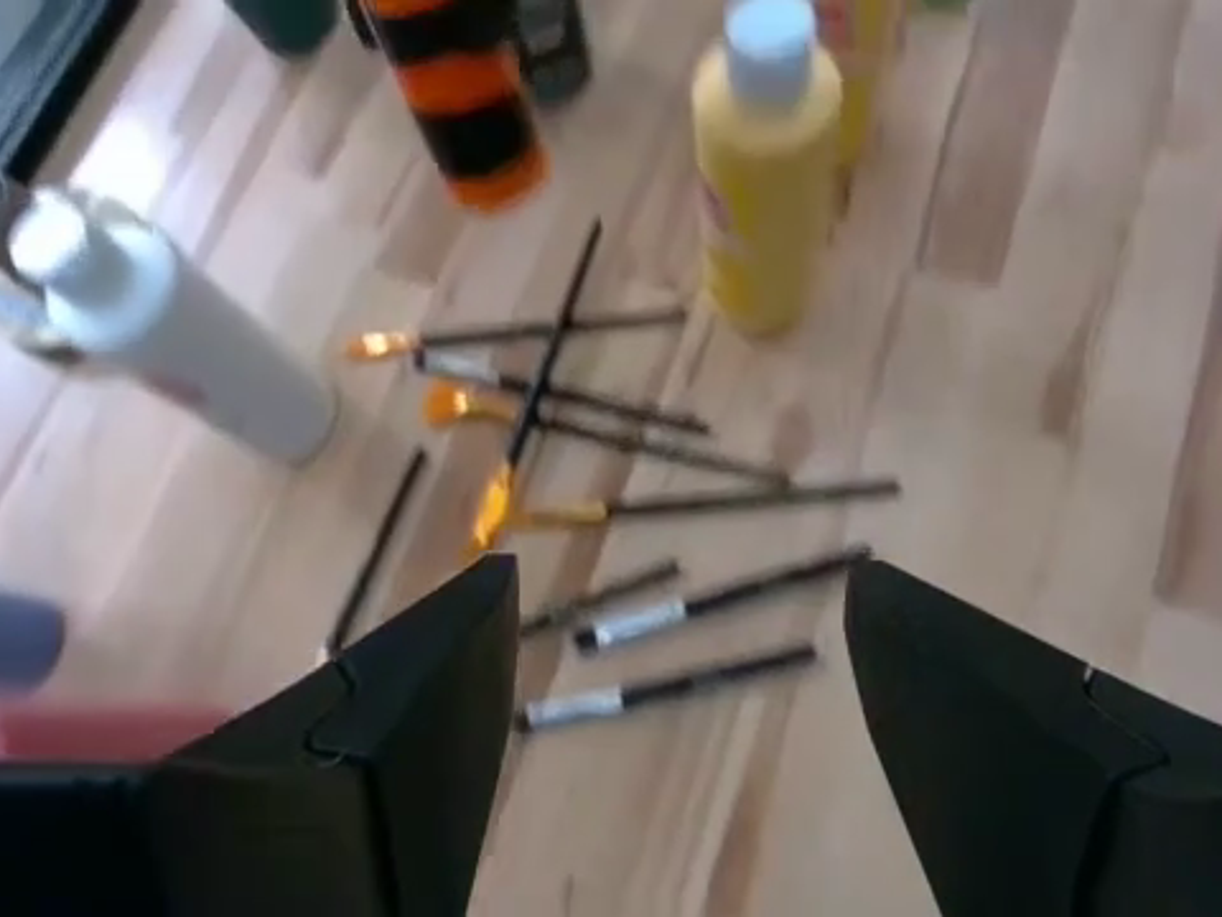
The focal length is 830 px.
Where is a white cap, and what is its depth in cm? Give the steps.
Location: (762, 75)
Edge pixels: (729, 54), (813, 54)
Apparent size = 813 − 729 = 84 px
True size ≈ 2.5 cm
Distance = focal length × true size ÷ apparent size = 830 × 2.5 ÷ 84 = 24.7 cm
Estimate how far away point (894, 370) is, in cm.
37.8
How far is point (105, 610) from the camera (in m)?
0.401
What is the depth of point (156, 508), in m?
0.414
